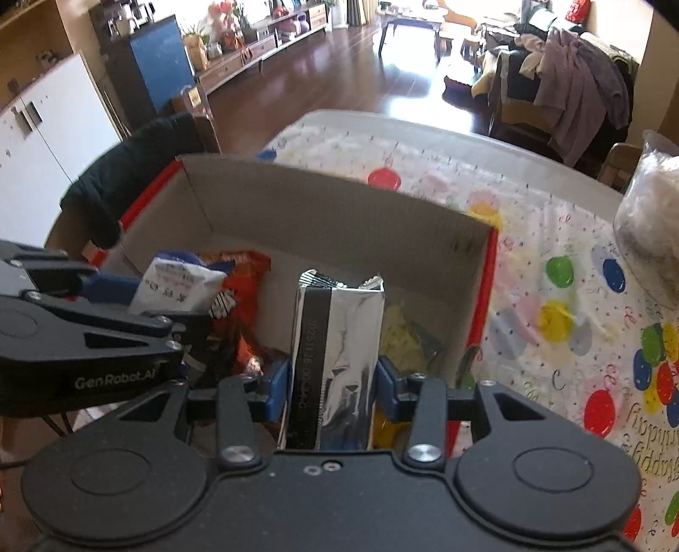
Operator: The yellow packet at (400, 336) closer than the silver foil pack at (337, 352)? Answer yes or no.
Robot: no
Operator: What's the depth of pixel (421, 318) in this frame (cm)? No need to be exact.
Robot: 27
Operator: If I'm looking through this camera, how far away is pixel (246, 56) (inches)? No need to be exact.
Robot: 82
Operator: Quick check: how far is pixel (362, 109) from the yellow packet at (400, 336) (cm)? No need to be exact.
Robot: 211
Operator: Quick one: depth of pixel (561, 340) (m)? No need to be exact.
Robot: 0.24
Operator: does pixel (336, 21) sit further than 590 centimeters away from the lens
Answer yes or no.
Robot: no
